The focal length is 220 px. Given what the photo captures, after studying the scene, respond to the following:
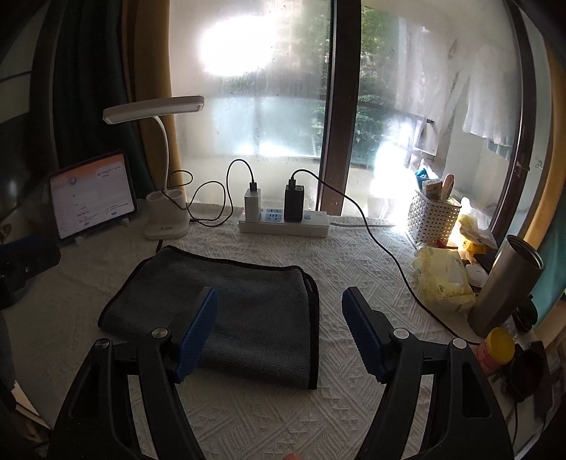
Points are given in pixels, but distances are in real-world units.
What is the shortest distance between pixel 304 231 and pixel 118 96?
542 mm

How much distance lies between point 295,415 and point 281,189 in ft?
1.911

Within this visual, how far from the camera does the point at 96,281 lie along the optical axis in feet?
0.913

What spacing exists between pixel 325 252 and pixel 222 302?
0.213 meters

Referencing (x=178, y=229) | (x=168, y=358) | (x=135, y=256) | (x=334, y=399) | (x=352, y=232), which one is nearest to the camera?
(x=168, y=358)

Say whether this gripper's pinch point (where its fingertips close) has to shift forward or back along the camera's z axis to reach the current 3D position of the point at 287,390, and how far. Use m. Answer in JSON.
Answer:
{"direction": "forward", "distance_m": 0.059}

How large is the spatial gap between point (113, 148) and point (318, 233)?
1.935 ft

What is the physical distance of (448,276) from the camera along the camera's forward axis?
0.840 feet

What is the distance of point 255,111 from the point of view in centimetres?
53.1

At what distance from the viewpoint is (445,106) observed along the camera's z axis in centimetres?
43.0

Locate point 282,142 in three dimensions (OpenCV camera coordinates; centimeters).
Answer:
(0.5, -24.8, 57.6)

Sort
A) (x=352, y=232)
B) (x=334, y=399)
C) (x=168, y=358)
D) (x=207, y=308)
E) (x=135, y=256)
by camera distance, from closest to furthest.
(x=168, y=358)
(x=207, y=308)
(x=334, y=399)
(x=135, y=256)
(x=352, y=232)

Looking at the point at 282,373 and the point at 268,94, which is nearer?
the point at 282,373

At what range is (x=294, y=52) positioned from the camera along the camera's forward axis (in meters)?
0.429

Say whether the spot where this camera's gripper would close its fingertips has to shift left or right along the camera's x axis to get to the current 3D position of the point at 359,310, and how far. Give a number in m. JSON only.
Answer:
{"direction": "right", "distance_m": 0.034}

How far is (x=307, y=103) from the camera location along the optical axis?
510 millimetres

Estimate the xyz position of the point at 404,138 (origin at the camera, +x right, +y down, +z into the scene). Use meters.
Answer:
(0.351, -0.264, 0.507)

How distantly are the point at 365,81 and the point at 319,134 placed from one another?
0.204m

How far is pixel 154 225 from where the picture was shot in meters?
0.429

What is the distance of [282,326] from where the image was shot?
0.253 m

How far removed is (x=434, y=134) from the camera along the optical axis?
1.596 feet

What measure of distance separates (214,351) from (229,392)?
50mm

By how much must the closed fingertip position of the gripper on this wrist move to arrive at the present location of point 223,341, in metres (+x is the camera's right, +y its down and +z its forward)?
(-0.068, 0.092, 0.095)

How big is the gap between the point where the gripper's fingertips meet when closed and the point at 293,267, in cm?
21.5

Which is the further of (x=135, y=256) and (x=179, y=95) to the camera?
(x=179, y=95)

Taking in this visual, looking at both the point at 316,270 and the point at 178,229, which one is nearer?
the point at 316,270

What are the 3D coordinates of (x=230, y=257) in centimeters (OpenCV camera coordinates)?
(-9.1, 4.7, 38.2)
